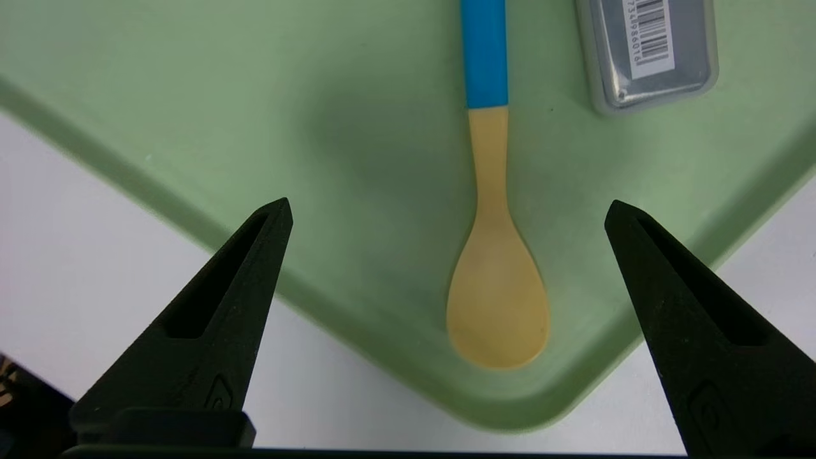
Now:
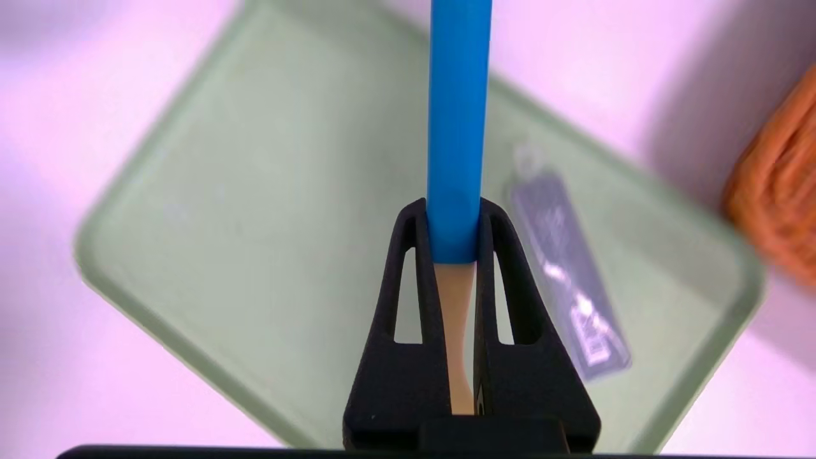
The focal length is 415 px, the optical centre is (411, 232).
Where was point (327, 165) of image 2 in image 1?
out of view
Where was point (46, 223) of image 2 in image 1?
out of view
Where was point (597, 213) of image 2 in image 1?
out of view
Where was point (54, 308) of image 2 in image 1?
out of view
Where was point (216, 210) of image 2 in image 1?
out of view
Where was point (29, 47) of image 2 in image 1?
out of view
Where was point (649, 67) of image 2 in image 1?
out of view
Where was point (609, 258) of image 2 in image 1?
out of view
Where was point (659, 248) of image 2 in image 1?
out of view
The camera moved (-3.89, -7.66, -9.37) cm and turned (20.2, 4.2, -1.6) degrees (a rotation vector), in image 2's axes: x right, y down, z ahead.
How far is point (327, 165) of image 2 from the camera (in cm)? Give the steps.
In image 1: out of view, so can't triangulate
Estimated depth ≈ 28.0 cm
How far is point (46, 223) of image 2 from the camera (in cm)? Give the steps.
In image 1: out of view, so can't triangulate
Estimated depth ≈ 29.4 cm
